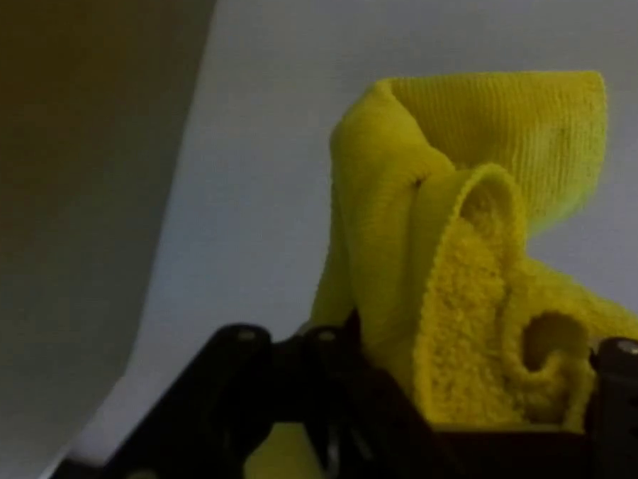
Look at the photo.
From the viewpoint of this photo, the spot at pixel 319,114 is 345 mm away.
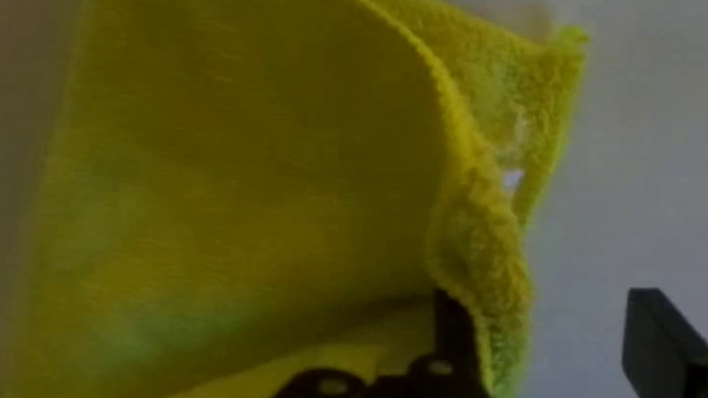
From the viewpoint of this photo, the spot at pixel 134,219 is 185 mm away.
